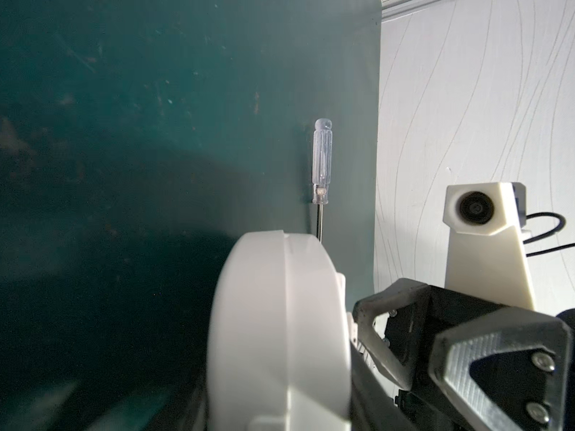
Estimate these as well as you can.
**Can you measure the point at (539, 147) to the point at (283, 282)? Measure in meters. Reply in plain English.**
In the real scene, the point at (539, 147) and the point at (283, 282) are separated by 0.654 m, point to point.

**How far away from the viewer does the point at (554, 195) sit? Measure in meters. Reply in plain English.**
From the lens, the point at (554, 195) is about 0.476 m away.

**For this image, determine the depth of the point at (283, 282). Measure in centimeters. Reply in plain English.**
The distance between the lens and the point at (283, 282) is 7.9 cm.

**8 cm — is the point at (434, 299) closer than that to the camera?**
no

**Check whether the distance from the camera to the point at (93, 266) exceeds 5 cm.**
yes

